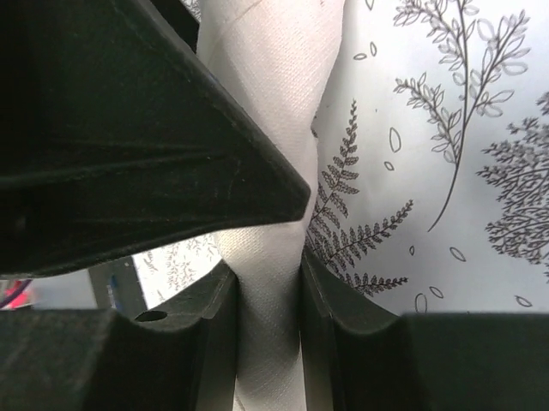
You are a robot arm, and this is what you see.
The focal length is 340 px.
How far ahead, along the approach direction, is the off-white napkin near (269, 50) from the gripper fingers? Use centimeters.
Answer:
2.2 cm
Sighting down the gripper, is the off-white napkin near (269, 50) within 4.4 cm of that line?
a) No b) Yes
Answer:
a
